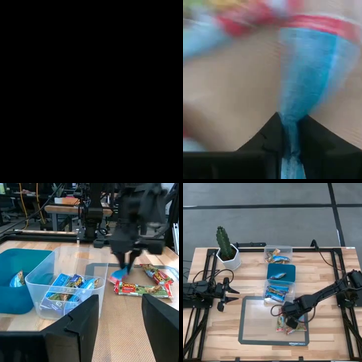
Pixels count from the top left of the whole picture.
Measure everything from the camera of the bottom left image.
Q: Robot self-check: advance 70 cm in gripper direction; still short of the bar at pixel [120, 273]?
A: No
